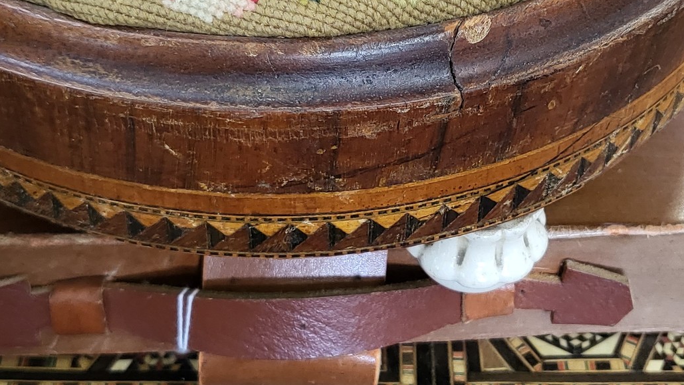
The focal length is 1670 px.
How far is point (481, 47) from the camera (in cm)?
42.2
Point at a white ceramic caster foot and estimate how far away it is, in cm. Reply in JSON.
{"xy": [486, 255], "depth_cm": 51.1}
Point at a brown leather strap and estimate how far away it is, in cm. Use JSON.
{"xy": [262, 314], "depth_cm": 51.7}
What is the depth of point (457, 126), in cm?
43.2
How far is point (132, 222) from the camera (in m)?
0.451
